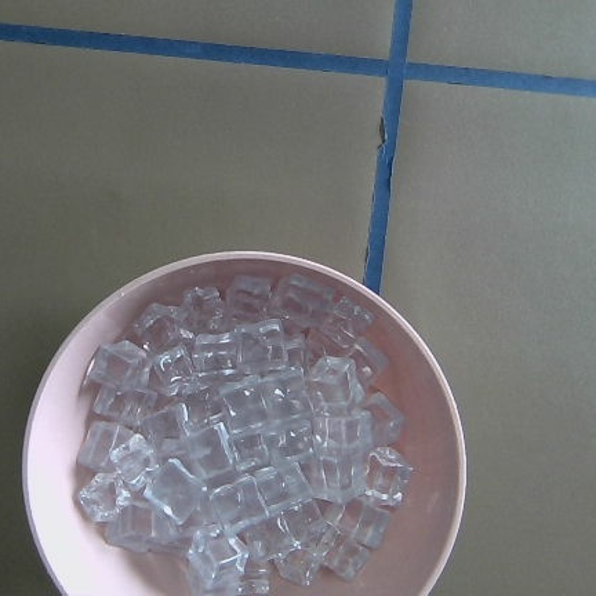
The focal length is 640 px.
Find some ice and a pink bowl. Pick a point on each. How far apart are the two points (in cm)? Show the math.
Ice: pixel (389, 472), depth ≈ 33.4 cm
Pink bowl: pixel (83, 564), depth ≈ 31.5 cm
Difference across the image ≈ 16.1 cm
Depth difference = 33.4 − 31.5 = 1.9 cm
Distance = √(difference across the image² + depth difference²) = √(16.1² + 1.9²) = 16.2 cm
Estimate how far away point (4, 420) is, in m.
0.391
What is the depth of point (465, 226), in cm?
38.3
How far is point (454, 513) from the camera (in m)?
0.290
